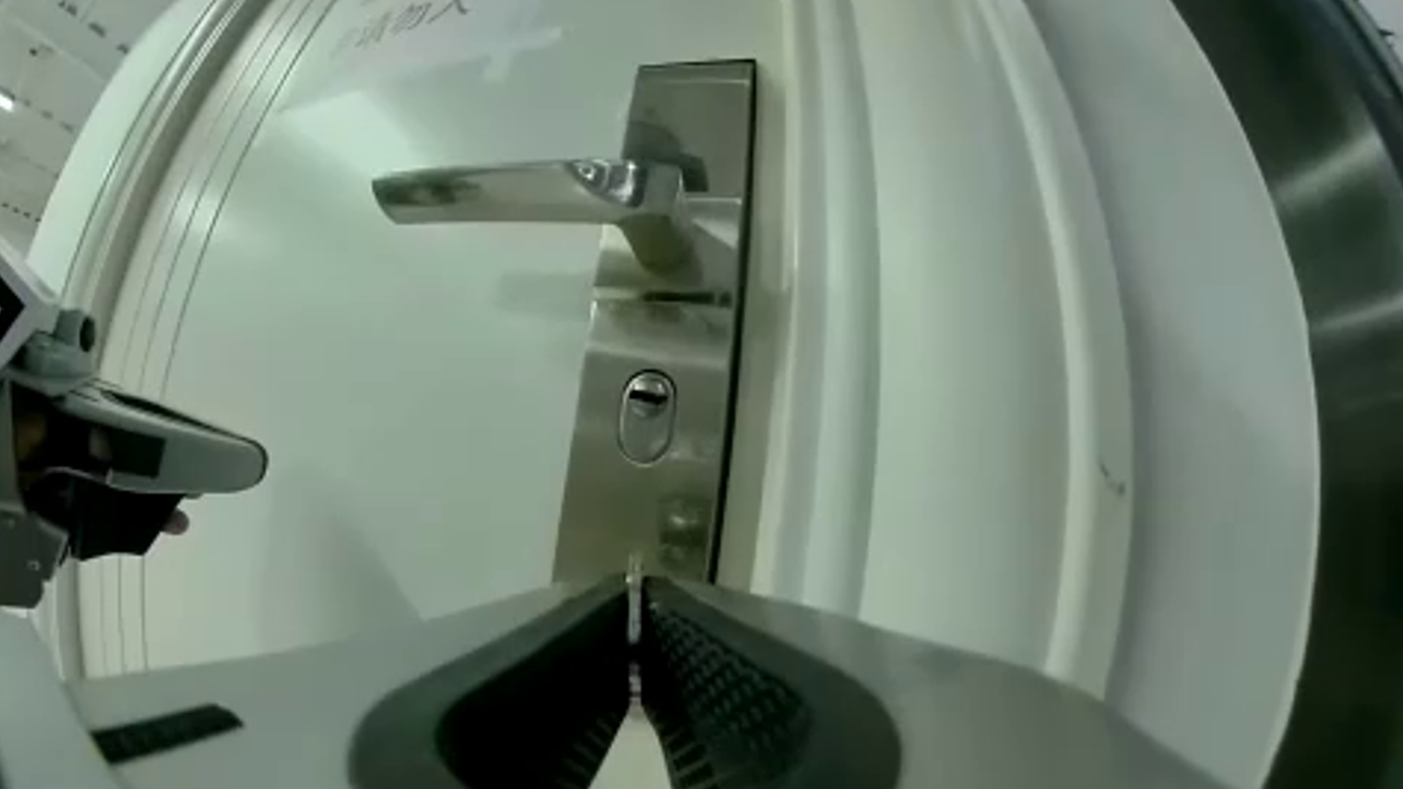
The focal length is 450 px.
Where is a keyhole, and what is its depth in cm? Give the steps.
Position in the image: (648, 409)
Opposite edges: (646, 370), (646, 465)
Size in pixels = 465 - 370 = 95 px
Actual size ≈ 4.0 cm
Distance = focal length * actual size / size in pixels = 450 * 4.0 / 95 = 18.9 cm
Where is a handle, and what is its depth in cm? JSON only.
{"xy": [530, 187], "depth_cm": 15.7}
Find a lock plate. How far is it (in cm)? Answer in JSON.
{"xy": [642, 500], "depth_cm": 18.1}
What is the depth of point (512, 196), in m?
0.16
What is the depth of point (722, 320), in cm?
18.8
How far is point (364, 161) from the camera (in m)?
0.29
